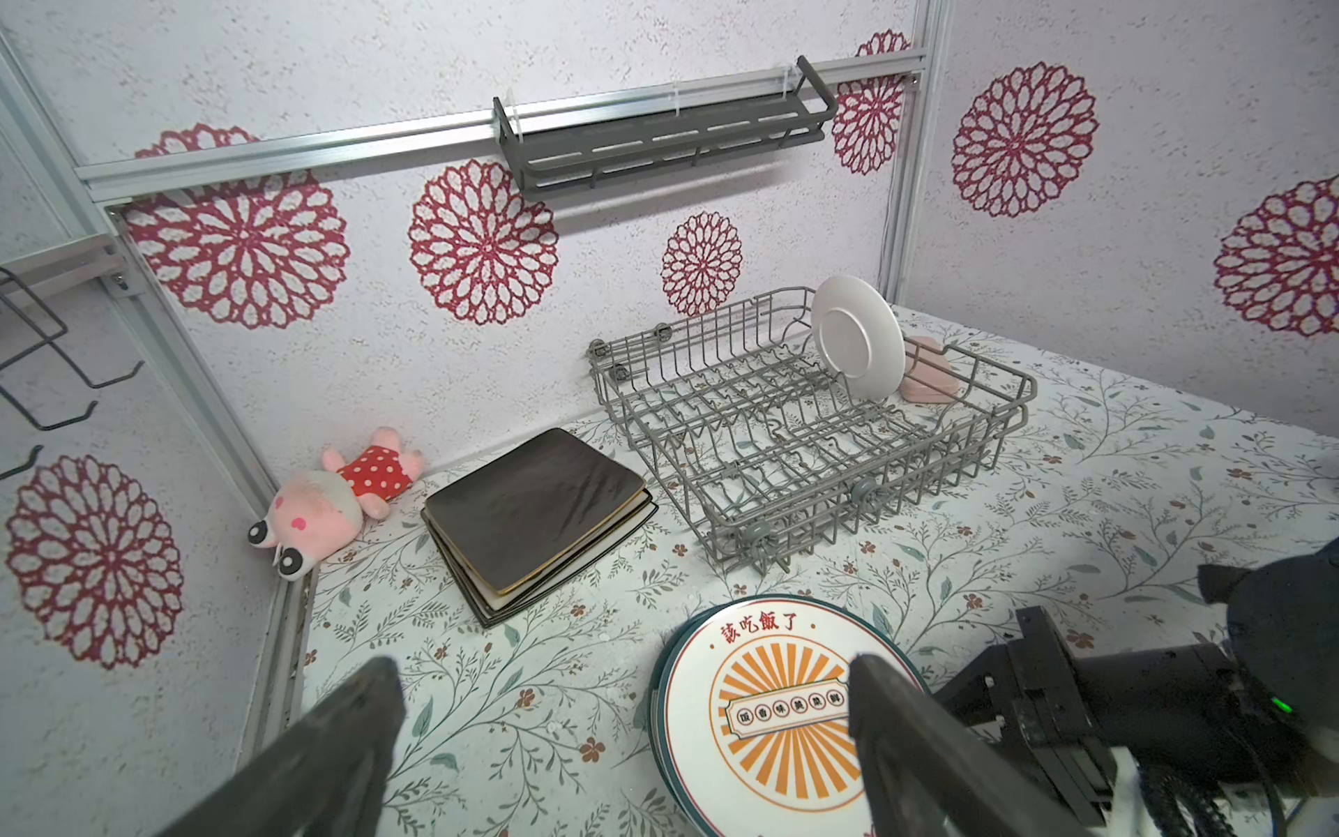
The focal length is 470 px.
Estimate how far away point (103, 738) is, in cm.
33.5
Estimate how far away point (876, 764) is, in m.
0.08
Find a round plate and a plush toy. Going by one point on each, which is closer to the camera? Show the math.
Round plate: at (858, 335), depth ≈ 63.4 cm
Plush toy: at (314, 518), depth ≈ 56.5 cm
Depths: 56.5 < 63.4
Answer: plush toy
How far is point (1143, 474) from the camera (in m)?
0.53
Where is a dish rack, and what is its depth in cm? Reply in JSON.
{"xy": [778, 460], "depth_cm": 62.6}
